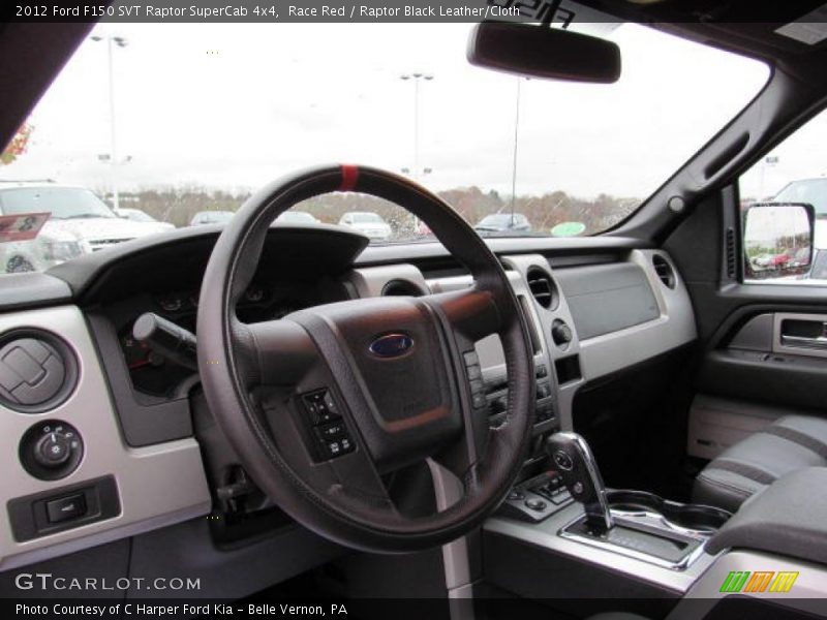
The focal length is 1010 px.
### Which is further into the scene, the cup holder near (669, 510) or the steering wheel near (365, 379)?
the cup holder

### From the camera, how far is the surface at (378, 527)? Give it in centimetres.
97.9 centimetres

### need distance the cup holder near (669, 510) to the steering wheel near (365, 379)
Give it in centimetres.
56.5 centimetres

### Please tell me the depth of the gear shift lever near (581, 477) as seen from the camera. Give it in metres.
1.312 metres

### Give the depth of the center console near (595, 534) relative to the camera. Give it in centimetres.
130.9 centimetres

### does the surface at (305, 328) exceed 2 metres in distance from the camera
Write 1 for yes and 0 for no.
0

